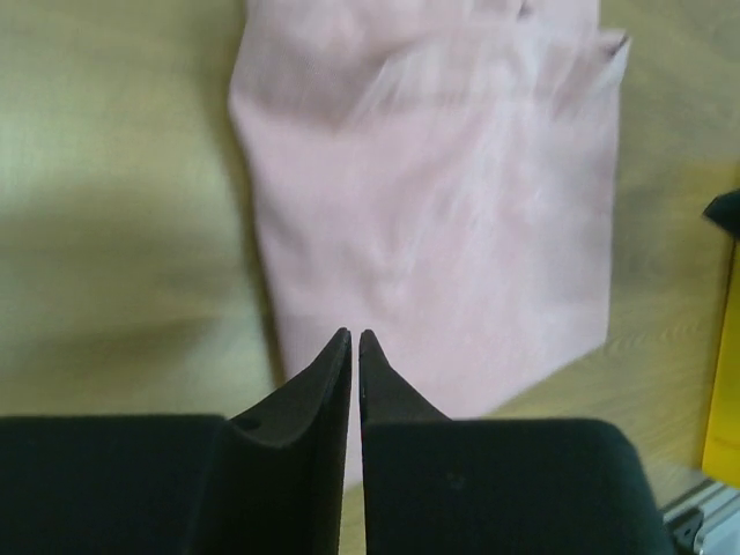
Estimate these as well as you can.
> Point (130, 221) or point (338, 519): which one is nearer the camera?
point (338, 519)
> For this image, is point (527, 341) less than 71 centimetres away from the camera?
yes
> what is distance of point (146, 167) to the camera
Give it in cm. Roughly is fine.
roughly 16 centimetres
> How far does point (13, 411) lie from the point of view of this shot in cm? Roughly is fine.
roughly 15 centimetres
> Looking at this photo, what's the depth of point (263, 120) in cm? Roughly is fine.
roughly 18 centimetres
